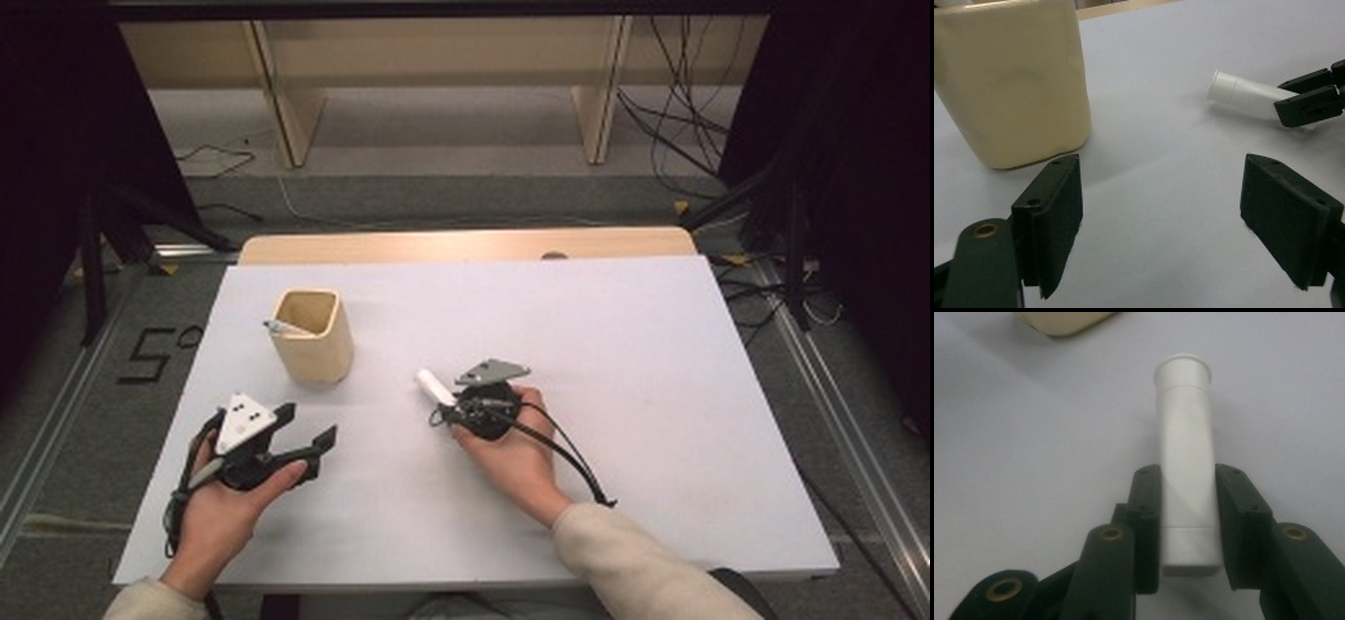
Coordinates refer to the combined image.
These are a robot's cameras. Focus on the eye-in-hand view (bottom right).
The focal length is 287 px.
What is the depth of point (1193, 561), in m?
0.072
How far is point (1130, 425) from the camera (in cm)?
15.2
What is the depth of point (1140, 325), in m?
0.208
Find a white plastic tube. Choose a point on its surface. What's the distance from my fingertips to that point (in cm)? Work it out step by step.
Where the fingertips would meet: pixel (1184, 486), depth ≈ 11.2 cm
White plastic tube: pixel (1185, 453), depth ≈ 8.5 cm
Ahead = object depth - fingertip depth = 8.5 - 11.2 = -2.7 cm
Right of the fingertips ≈ -0.2 cm
Down from the fingertips ≈ -1.1 cm
Distance = √(ahead² + right² + down²) = √((-2.7)² + (-0.2)² + (-1.1)²) = 2.9 cm
